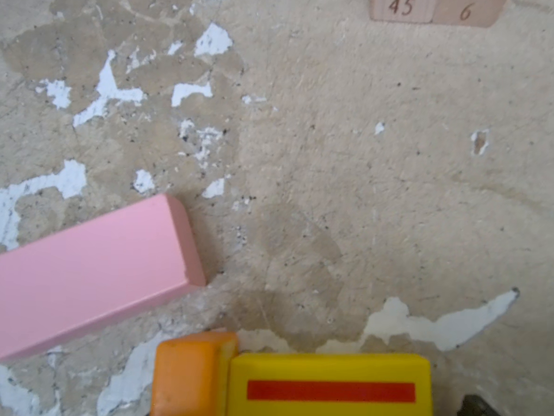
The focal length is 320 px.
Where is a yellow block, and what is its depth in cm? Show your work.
Pixel: (323, 414)
Endpoints: (227, 414), (432, 415)
Apparent size = √((432 - 227)² + (415 - 414)²) = 205 px
Actual size ≈ 5.3 cm
Distance from the camera = focal length · actual size / apparent size = 320 · 5.3 / 205 = 8.3 cm
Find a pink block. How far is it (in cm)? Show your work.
Pixel: (116, 265)
Endpoints: (67, 229), (104, 326)
Apparent size = √((104 - 67)² + (326 - 229)²) = 104 px
Actual size ≈ 3.1 cm
Distance from the camera = focal length · actual size / apparent size = 320 · 3.1 / 104 = 9.5 cm
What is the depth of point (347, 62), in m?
0.127
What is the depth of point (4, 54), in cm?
12.8
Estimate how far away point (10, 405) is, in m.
0.102
